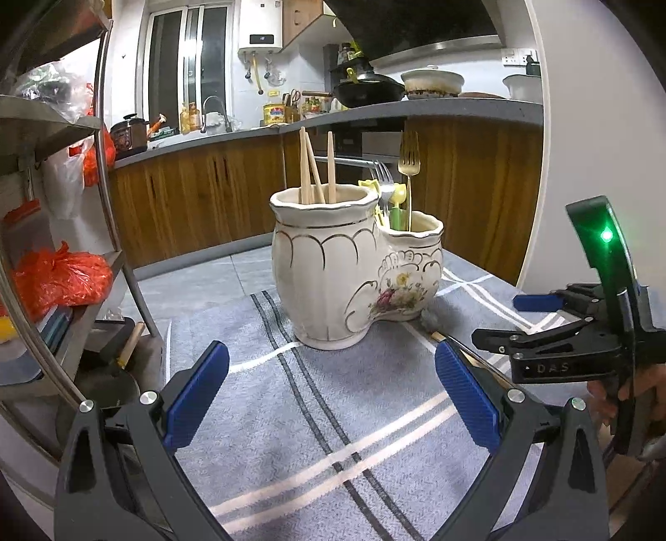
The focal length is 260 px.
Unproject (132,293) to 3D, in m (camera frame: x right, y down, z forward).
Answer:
(-0.670, 0.069, 0.677)

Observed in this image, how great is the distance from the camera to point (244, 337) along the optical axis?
24.0 cm

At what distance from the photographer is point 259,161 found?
143.4cm

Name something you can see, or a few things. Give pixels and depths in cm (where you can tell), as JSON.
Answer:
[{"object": "metal rack", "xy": [107, 202]}, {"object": "grey striped cloth", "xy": [291, 416], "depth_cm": 16.5}, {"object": "cream double ceramic holder", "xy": [354, 279], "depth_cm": 18.5}]

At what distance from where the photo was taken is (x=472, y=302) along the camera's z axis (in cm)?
27.7

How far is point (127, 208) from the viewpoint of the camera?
1130 mm

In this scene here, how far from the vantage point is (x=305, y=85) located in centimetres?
157.8

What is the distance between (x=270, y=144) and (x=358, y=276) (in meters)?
1.520

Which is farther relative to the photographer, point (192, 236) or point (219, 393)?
point (192, 236)

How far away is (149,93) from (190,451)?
2391 mm

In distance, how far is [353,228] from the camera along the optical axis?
175 mm

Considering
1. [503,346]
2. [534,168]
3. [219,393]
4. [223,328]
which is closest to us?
[503,346]

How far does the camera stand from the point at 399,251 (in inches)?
8.60

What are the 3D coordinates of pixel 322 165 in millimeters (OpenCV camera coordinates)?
(-30, -479, 1074)

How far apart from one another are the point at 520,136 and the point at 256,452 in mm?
593

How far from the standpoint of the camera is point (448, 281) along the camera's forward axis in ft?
1.048

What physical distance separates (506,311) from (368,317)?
18.5 centimetres

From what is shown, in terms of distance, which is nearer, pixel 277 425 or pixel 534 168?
pixel 277 425
